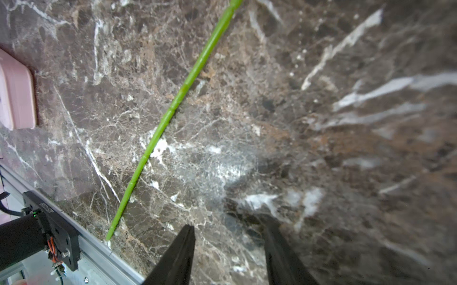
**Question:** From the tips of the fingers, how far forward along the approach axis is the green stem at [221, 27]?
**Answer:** 4.9 cm.

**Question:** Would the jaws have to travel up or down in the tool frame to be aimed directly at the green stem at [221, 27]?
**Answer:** Up.

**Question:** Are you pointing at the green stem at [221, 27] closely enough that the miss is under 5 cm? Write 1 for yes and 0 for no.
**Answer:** 0

